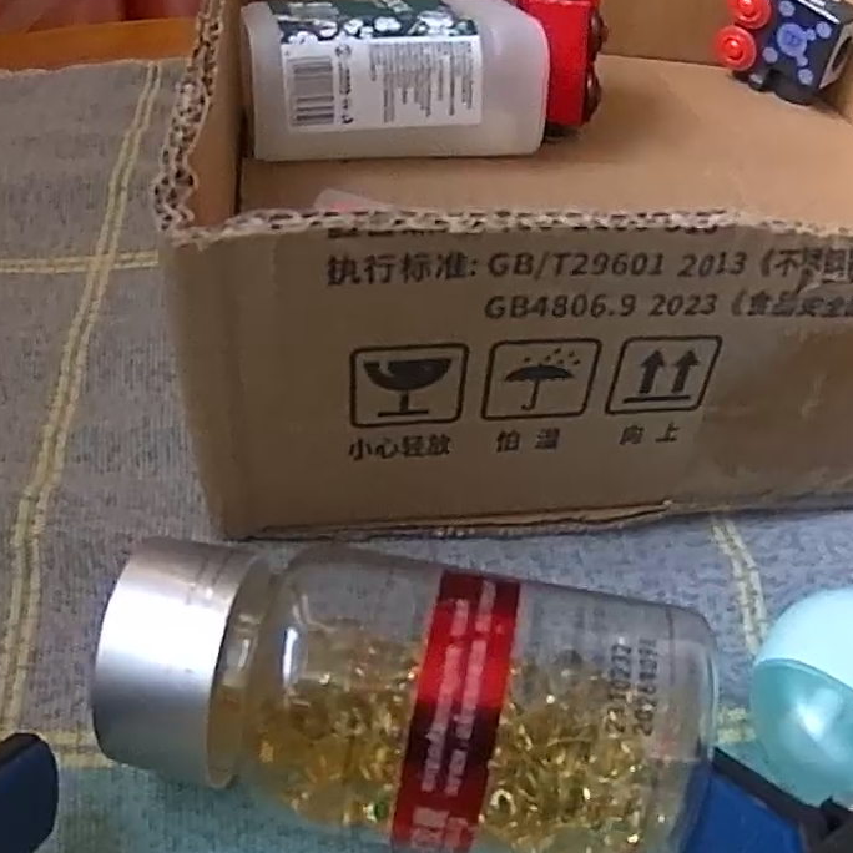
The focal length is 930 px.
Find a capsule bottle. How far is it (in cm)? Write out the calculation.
Location: (419, 728)
Endpoints: (98, 648), (703, 758)
Size in the image = sqrt((703 - 98)^2 + (758 - 648)^2) = 615 px
Physical size: about 8.9 cm
Distance from the camera = focal length * physical size / size in the image = 930 * 8.9 / 615 = 13.5 cm
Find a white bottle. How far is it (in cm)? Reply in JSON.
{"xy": [394, 80], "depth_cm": 22.7}
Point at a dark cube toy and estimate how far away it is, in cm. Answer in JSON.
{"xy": [793, 43], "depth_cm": 29.5}
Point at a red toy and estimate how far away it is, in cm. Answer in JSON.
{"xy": [563, 49], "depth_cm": 25.1}
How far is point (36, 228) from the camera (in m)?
0.26
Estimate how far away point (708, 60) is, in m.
0.34
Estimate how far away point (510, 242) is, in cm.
13.6
